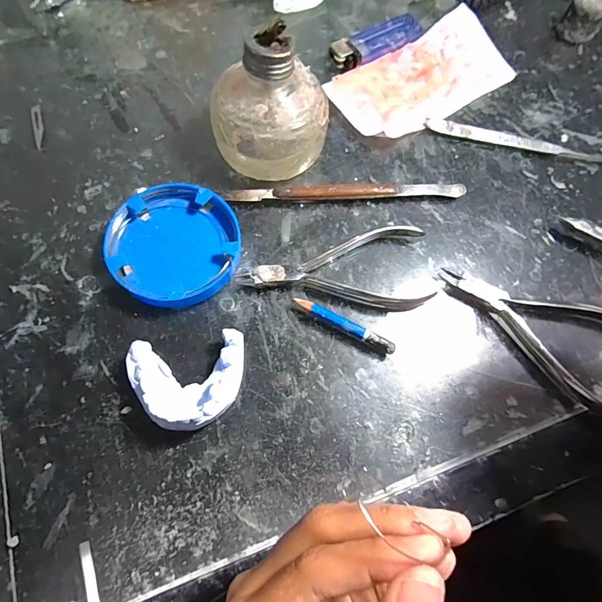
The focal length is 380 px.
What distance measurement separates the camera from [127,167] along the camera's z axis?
0.862ft

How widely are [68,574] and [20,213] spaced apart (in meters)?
0.212

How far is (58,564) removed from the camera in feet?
0.598

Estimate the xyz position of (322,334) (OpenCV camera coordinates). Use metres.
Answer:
(0.013, 0.020, 0.228)

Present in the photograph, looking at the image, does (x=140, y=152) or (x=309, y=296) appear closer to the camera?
(x=309, y=296)

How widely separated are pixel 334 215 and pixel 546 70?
9.02 inches

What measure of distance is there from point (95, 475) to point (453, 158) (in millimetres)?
304

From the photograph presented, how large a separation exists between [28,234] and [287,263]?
16.6 centimetres

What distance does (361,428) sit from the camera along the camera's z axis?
0.211 m

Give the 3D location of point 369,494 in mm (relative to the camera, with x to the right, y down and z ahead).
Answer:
(37, 103, 200)

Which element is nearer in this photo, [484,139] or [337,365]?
[337,365]

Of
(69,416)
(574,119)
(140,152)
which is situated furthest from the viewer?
(574,119)

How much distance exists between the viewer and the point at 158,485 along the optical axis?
197 mm

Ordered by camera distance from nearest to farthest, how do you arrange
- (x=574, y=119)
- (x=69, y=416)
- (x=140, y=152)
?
1. (x=69, y=416)
2. (x=140, y=152)
3. (x=574, y=119)

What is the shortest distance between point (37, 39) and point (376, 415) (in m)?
0.379

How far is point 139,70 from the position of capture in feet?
0.957

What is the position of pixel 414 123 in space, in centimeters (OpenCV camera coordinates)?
(8.6, -13.4, 28.3)

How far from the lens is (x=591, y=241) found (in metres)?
0.248

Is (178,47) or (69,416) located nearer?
(69,416)

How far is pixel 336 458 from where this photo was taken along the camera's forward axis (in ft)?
0.674

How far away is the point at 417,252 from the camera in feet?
0.819

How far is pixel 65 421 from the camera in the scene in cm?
20.3

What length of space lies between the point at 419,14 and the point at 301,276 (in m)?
0.277
